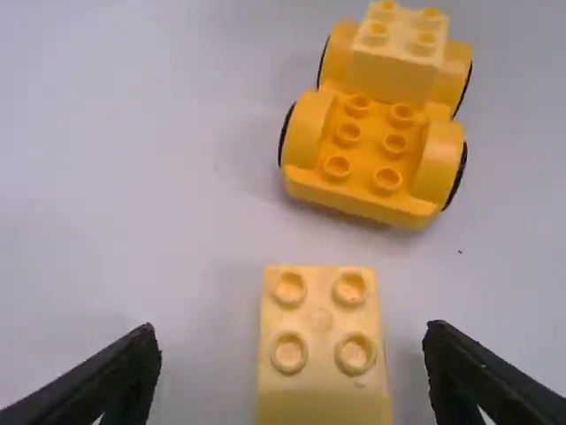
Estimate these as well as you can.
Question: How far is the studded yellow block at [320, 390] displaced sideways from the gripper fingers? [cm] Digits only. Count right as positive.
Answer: 0.7

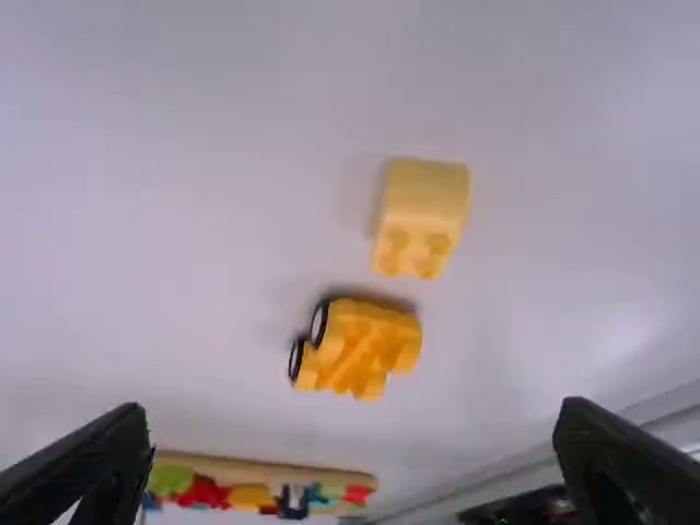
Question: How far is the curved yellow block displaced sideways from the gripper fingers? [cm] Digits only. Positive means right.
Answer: 2.7

